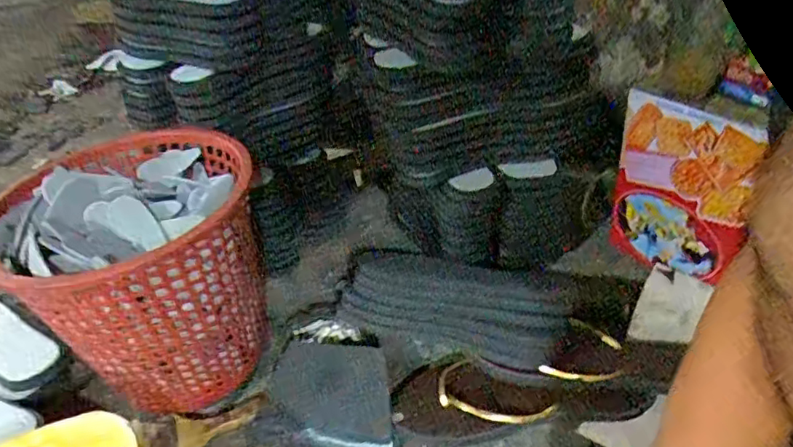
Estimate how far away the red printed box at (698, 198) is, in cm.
66.0
